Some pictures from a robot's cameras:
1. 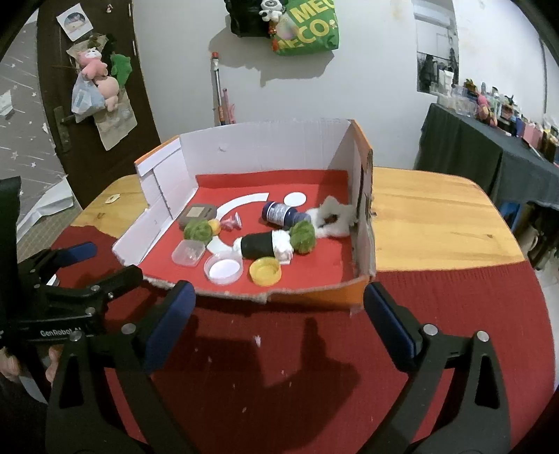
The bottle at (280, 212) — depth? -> 254 mm
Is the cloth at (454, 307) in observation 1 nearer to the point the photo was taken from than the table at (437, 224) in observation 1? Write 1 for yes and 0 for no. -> 1
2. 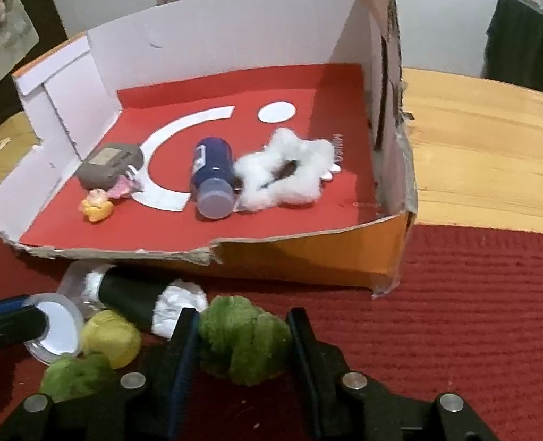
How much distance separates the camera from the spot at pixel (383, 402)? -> 68 mm
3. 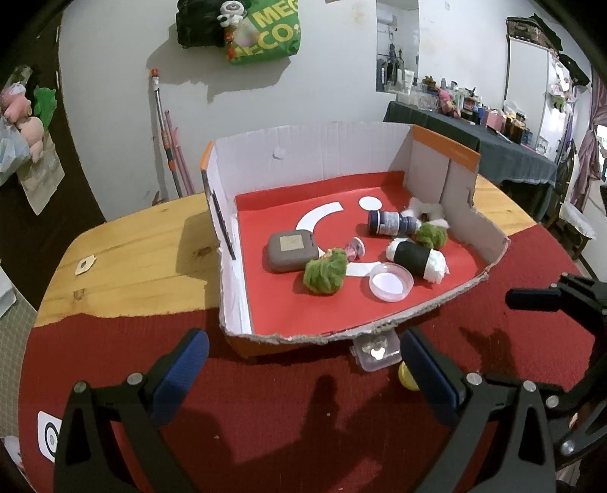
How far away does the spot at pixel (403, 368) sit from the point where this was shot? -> 147 mm
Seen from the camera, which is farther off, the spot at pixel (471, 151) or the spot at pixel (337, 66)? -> the spot at pixel (337, 66)
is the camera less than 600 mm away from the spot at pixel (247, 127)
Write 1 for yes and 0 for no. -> 0
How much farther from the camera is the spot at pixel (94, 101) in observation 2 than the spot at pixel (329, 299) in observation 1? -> 141 mm
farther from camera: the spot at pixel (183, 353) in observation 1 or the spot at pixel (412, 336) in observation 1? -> the spot at pixel (183, 353) in observation 1
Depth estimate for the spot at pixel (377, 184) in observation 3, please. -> 326 mm
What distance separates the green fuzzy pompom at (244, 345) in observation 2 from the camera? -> 100 mm
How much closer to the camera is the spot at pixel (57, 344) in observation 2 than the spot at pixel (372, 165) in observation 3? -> 166 mm
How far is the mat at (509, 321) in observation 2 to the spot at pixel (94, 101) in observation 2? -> 390 mm
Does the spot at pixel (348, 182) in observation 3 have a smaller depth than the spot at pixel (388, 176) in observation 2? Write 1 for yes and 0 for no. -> 0
